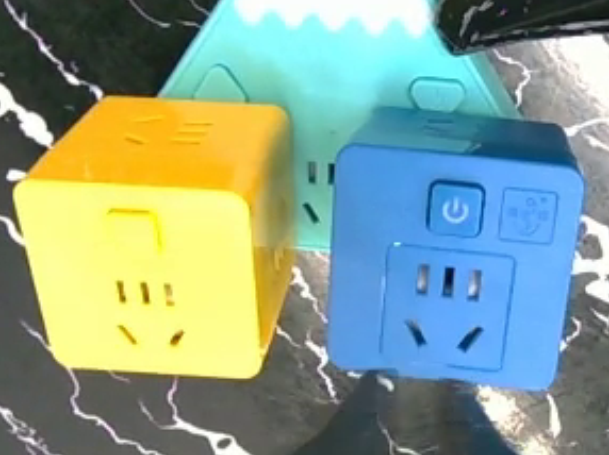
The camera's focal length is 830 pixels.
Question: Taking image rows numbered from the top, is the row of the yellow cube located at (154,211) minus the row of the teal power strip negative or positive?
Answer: Positive

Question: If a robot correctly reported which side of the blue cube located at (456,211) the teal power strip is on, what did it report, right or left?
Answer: Left

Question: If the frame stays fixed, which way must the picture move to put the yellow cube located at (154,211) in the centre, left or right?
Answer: Right

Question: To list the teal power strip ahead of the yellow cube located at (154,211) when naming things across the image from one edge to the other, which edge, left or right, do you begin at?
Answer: Right

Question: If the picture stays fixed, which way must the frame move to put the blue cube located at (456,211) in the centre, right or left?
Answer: Right

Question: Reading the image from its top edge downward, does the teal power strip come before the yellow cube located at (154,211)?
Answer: Yes

